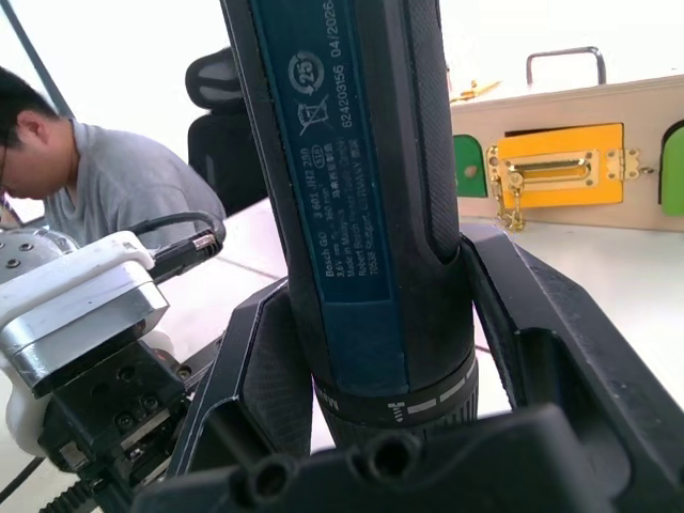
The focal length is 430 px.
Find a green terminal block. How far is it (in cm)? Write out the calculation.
Position in the image: (471, 176)
Edge pixels: (467, 135), (472, 197)
Size in the image = √((472 - 467)² + (197 - 135)²) = 62 px
True size ≈ 6.4 cm
Depth = focal length × true size / size in the image = 430 × 6.4 / 62 = 44.4 cm
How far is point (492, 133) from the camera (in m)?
0.41
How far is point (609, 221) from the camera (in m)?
0.38
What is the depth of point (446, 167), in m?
0.07
